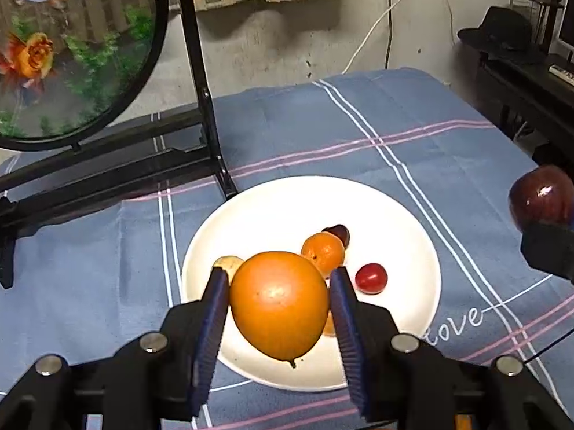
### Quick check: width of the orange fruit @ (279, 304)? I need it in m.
Looks like 0.036 metres.

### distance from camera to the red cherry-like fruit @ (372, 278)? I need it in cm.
The depth is 32.8 centimetres.

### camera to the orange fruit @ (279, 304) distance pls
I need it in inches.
Looks like 4.2 inches.

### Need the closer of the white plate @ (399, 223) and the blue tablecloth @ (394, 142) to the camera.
Should be the white plate.

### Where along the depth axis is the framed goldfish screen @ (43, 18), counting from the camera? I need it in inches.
Estimated at 11.0 inches.

